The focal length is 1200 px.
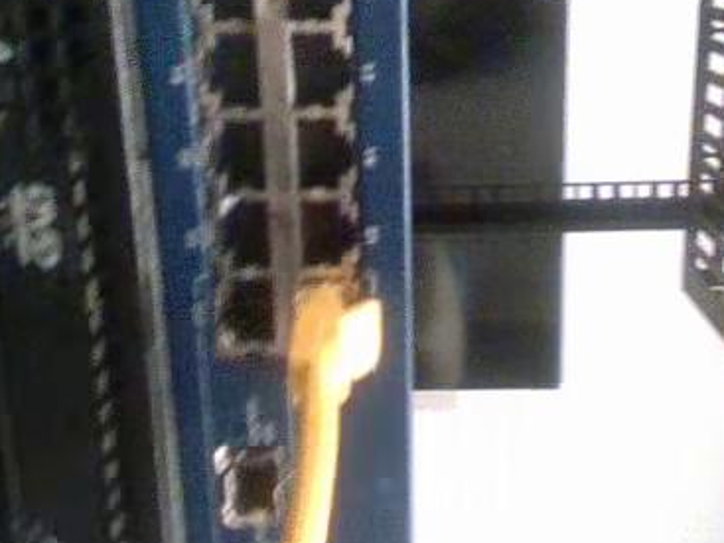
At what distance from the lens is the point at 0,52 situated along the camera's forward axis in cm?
19.2

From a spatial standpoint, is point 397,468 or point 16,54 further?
point 397,468

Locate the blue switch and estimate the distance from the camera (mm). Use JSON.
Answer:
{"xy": [367, 115], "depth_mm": 205}

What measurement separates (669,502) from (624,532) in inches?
6.53

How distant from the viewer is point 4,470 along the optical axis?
0.702ft

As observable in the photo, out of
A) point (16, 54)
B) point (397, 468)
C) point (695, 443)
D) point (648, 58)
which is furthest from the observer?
point (695, 443)

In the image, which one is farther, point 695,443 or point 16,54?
point 695,443

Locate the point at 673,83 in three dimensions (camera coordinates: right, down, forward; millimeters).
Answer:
(630, -378, 2440)

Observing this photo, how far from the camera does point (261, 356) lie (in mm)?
220

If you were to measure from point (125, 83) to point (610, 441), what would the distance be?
11.296 feet

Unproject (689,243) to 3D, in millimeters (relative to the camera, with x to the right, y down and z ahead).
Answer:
(175, -15, 637)

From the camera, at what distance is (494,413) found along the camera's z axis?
11.116ft

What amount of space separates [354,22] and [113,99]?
0.041 metres

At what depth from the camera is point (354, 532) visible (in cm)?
22.7

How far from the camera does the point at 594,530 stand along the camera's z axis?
3.613 metres

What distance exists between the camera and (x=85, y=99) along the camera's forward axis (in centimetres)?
19.4

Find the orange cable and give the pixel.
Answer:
[302, 532]

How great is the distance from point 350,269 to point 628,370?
3313 millimetres

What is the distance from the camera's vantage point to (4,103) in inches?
7.64
